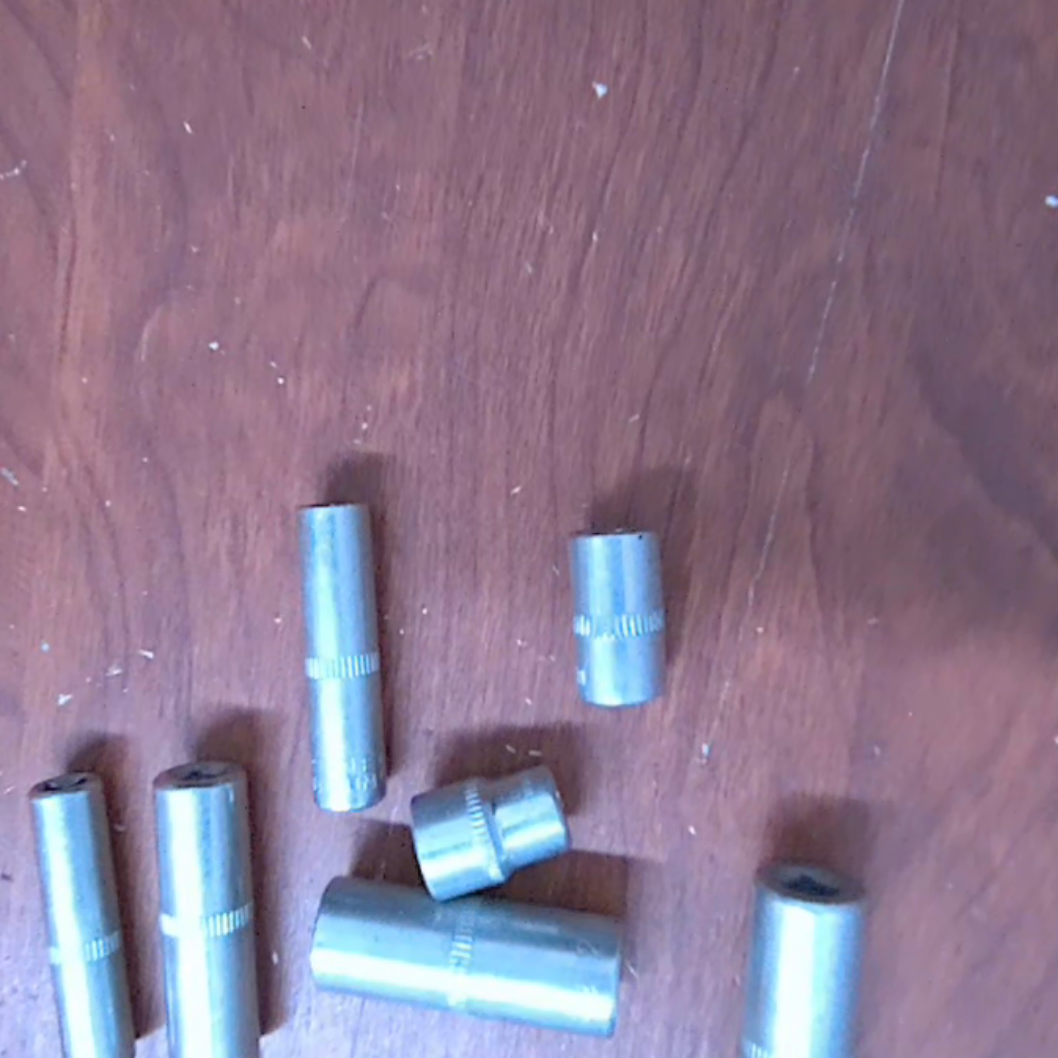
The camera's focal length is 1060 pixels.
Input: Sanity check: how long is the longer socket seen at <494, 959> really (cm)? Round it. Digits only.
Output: 5
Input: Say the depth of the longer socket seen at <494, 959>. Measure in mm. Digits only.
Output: 159
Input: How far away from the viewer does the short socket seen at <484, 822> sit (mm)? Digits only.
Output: 158
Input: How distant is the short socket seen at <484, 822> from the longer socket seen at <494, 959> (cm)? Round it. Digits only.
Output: 2
